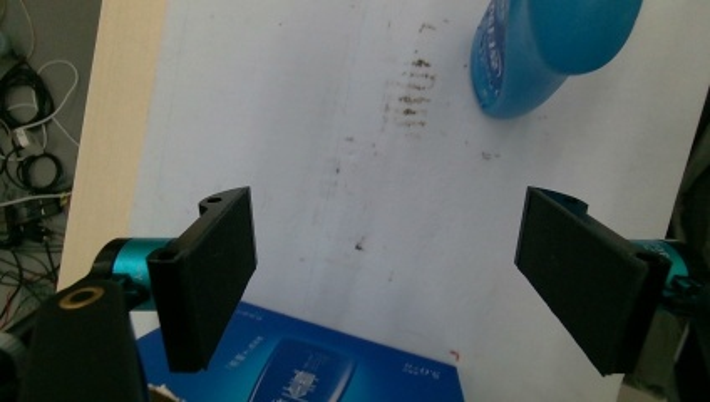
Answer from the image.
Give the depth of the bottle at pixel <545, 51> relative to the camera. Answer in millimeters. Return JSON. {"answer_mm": 181}
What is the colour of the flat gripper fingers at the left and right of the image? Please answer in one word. Black
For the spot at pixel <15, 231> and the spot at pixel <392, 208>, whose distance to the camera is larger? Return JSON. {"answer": "spot at pixel <15, 231>"}
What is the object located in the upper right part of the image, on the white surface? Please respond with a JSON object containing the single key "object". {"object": "bottle"}
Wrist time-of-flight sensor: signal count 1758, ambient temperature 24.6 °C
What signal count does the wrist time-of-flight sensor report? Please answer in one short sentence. The sensor reports a signal count of 1758.
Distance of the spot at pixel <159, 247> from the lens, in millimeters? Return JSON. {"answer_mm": 77}
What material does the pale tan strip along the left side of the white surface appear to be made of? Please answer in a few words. Wood or wood-effect board
